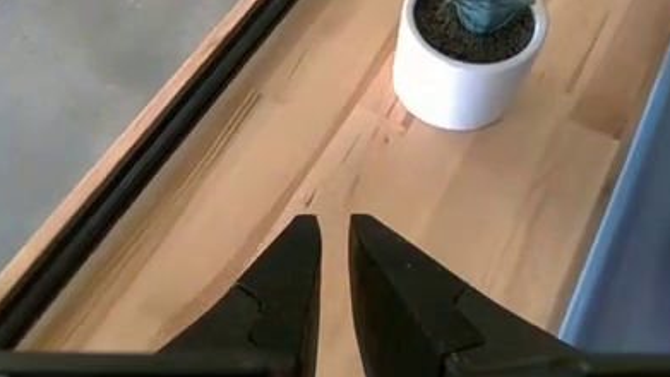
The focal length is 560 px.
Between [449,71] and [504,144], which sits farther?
[504,144]

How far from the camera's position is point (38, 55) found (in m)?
1.498

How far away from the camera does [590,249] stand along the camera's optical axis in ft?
1.255

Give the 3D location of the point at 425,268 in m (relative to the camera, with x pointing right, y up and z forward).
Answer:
(0.013, -0.011, 0.084)

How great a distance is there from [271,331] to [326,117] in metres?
0.368

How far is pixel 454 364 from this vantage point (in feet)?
0.197

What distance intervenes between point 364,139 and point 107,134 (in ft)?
3.794

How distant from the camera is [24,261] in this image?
0.359 metres

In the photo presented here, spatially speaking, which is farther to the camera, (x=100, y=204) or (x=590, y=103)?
(x=590, y=103)

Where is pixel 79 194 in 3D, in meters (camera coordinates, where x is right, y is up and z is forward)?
(-0.181, -0.004, 0.380)

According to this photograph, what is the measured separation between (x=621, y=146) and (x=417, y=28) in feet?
0.574

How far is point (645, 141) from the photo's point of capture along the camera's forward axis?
1.293 feet

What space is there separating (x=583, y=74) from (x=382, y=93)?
15.7 centimetres

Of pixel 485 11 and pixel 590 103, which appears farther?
pixel 590 103

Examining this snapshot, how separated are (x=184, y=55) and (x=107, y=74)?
21.9 cm

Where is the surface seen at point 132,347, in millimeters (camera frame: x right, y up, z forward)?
(-129, -100, 350)

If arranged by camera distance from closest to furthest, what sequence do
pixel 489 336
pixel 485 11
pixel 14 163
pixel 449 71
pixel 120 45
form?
pixel 489 336 < pixel 485 11 < pixel 449 71 < pixel 14 163 < pixel 120 45

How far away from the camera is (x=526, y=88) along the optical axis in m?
0.437

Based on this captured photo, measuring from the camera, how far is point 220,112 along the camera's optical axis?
0.424 metres

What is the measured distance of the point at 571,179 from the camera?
0.405 meters

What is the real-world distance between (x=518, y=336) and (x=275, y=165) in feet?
1.145

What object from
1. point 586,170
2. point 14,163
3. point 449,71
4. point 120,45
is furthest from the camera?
point 120,45

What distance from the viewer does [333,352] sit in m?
0.352
